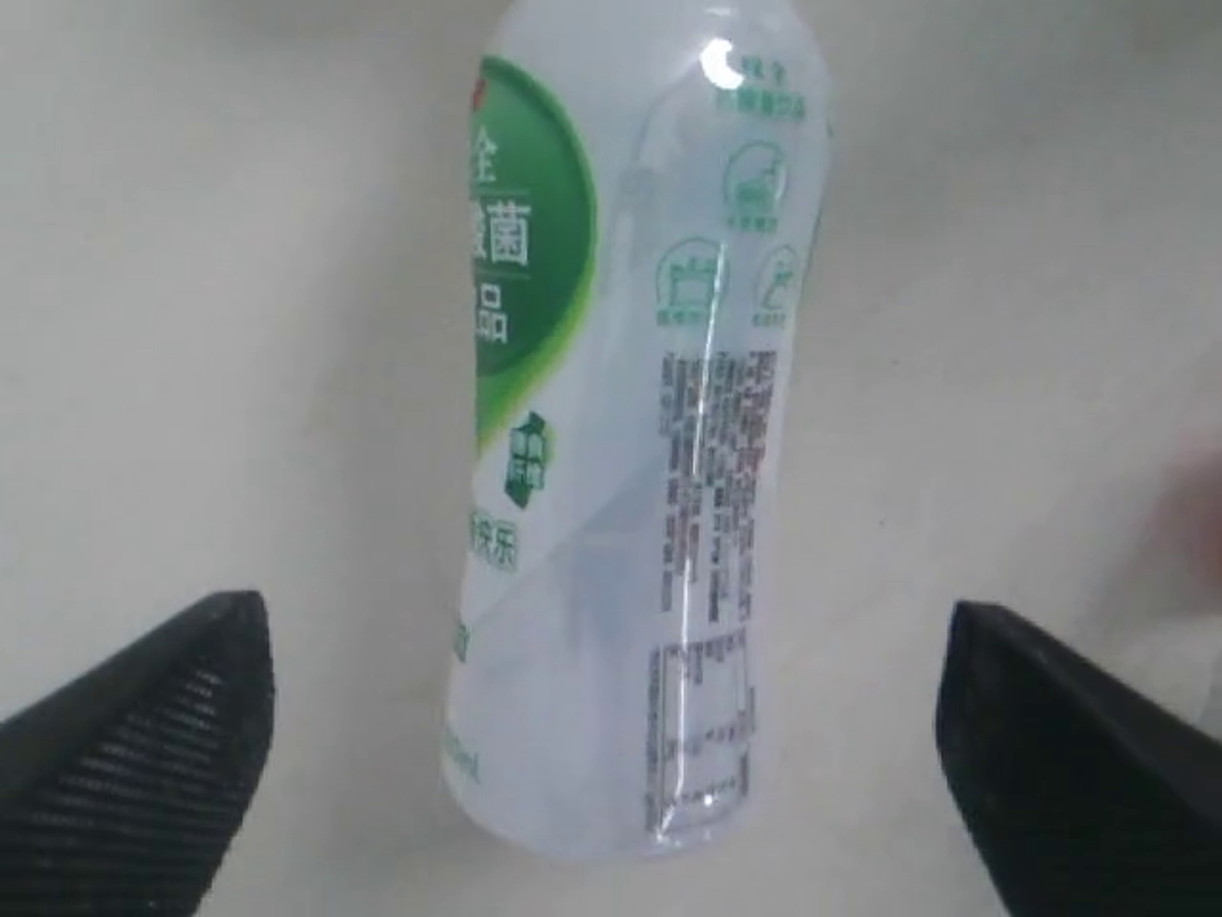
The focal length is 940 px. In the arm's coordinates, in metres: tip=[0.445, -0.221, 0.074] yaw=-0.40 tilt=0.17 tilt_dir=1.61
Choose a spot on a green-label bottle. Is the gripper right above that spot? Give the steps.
Green-label bottle: pixel (629, 440)
Going straight down, the gripper lands at: (632, 574)
Error right in the image ~ 0.000 m
Error up in the image ~ 0.022 m
Image right, in the arm's axes = (cos(yaw), sin(yaw)) = (cos(-0.40), sin(-0.40)) = (0.921, -0.389)
Image up, in the arm's axes = (-sin(yaw), cos(yaw)) = (0.389, 0.921)
Move = error right * image right + error up * image up = 0.000 * (0.921, -0.389) + 0.022 * (0.389, 0.921) = (0.009, 0.020) m
Goal = tip + move = (0.445, -0.221) + (0.009, 0.020) = (0.454, -0.201) m
Distance to move = sqrt(0.009**2 + 0.020**2) = 0.022 m
Lined up (within 0.02 m)? 0.022 >= 0.02, so no
